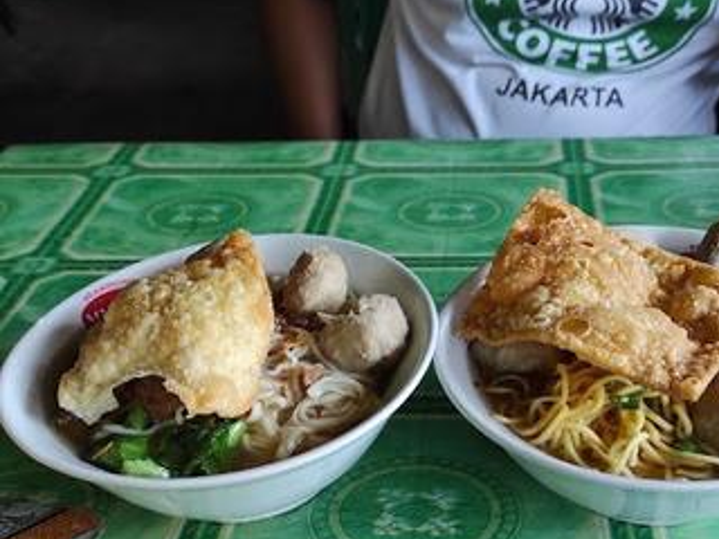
### What's the camera depth reading for the fried wonton cracker at (616, 299)?
a) 63.2 cm b) 29.7 cm c) 13.9 cm
a

